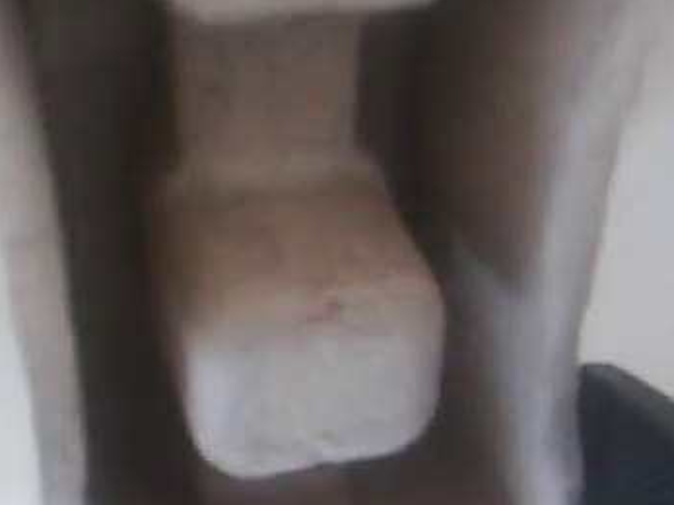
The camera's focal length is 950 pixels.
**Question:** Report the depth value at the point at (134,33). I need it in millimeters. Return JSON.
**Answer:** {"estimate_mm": 119}

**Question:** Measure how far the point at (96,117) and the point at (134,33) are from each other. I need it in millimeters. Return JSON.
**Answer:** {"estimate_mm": 12}

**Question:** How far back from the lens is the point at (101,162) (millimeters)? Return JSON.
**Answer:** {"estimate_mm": 124}

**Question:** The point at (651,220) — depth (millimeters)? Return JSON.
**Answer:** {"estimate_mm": 158}

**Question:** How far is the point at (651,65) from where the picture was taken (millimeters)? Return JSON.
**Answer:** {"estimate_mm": 144}

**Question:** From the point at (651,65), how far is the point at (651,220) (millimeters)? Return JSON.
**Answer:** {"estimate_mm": 26}

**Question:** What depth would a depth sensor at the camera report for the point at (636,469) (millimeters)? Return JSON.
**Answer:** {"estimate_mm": 105}

